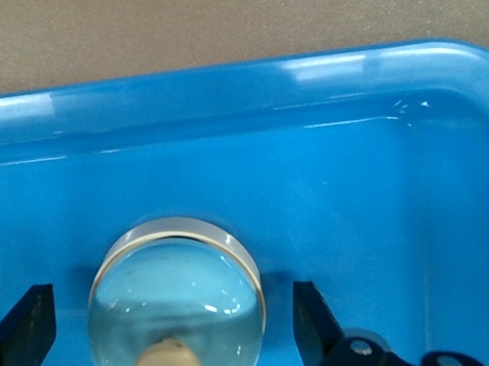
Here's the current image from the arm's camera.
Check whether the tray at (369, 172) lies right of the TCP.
Yep.
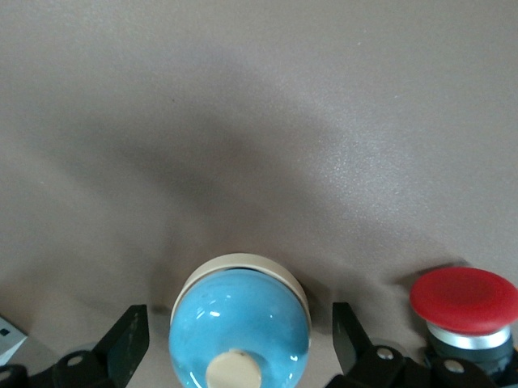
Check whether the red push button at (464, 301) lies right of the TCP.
Yep.
